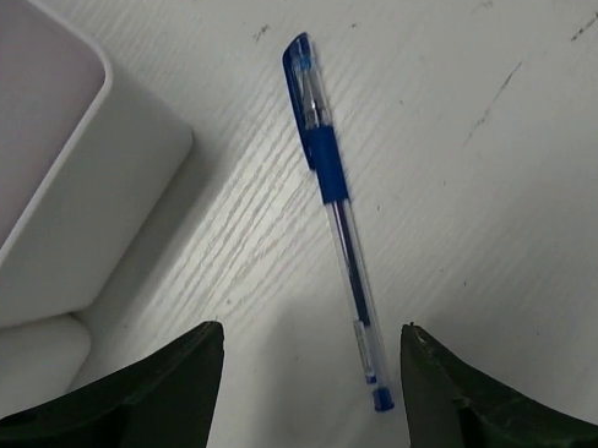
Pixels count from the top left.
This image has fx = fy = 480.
Tell me how much farther the gripper must advance to line up with the blue pen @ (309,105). A rough figure will do.

about 9 cm

